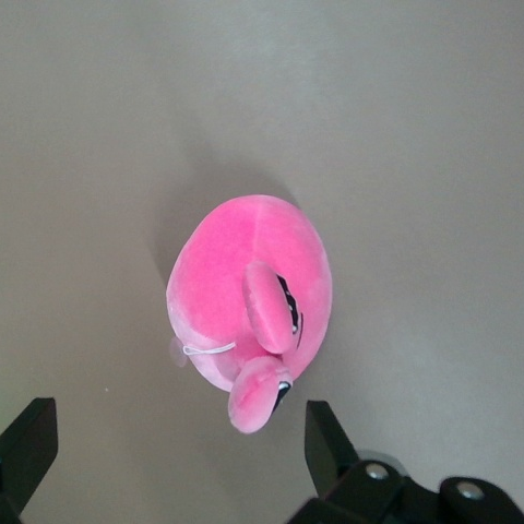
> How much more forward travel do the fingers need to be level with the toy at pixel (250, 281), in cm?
~11.4cm
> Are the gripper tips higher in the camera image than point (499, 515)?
yes
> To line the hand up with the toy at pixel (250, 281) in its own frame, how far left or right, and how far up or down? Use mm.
37mm to the right, then 43mm up
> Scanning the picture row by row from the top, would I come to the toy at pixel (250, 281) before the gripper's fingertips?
yes
